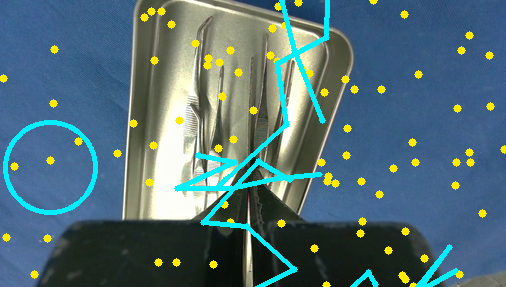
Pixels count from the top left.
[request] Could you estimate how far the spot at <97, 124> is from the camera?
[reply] 13.6 cm
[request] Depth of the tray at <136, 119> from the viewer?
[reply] 13.4 cm
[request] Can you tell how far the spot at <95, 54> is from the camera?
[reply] 12.2 cm
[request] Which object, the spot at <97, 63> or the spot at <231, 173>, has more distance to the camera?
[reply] the spot at <231, 173>
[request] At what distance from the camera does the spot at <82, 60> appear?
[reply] 12.3 cm
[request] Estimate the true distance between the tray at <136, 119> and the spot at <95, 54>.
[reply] 3.5 cm
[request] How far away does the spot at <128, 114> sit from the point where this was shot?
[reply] 13.0 cm
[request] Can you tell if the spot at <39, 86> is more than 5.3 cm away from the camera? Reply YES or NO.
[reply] YES
